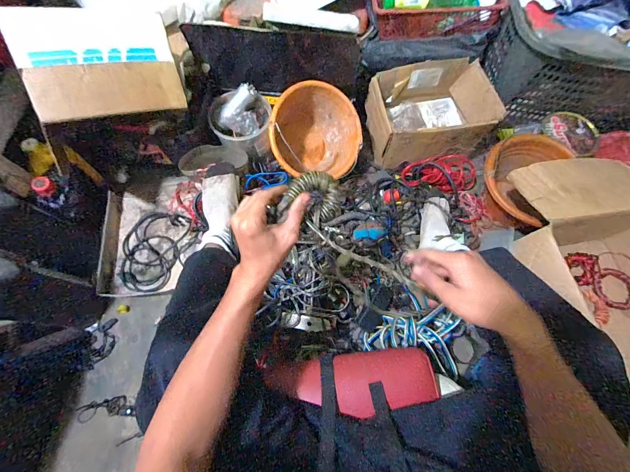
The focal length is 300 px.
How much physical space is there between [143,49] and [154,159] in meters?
0.319

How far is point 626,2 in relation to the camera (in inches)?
28.99

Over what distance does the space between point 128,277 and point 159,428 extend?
0.608m

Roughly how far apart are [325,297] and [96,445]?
67.9cm

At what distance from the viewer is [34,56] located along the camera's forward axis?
533 mm

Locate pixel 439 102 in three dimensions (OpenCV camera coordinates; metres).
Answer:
(0.387, -0.416, 0.946)

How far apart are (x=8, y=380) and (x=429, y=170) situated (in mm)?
1103

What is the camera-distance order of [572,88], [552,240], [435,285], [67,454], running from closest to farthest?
1. [435,285]
2. [552,240]
3. [67,454]
4. [572,88]

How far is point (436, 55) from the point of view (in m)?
0.836

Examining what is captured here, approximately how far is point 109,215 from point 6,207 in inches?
8.62

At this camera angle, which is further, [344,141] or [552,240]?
[344,141]

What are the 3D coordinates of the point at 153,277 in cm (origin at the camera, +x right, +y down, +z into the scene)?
(-43.9, 11.3, 82.6)

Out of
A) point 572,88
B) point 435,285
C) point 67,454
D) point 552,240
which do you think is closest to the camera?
point 435,285

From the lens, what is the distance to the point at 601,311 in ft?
2.482

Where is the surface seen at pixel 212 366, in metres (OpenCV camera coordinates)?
(-0.120, 0.154, 0.357)

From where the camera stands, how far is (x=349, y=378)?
0.548 meters

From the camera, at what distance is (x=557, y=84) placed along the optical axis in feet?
2.551

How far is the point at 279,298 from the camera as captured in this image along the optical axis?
71.5cm

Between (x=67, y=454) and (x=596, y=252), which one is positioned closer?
(x=67, y=454)

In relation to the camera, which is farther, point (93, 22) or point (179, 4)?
point (179, 4)

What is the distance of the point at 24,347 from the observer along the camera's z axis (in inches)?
26.02

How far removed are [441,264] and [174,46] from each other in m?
0.845

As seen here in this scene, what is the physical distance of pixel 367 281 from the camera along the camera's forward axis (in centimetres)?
74.8
